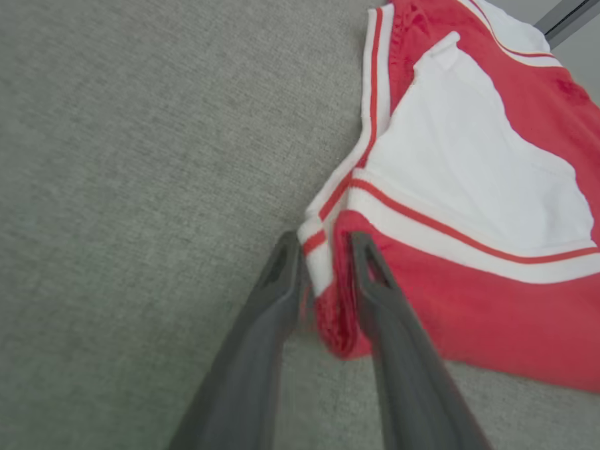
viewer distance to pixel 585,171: 201 millimeters.
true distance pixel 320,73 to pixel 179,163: 82 millimeters.
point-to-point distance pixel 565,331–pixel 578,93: 200 millimeters.
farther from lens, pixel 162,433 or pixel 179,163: Pixel 179,163.
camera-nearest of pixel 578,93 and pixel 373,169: Pixel 373,169.
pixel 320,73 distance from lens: 154 millimeters.
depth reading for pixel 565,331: 141 millimeters.
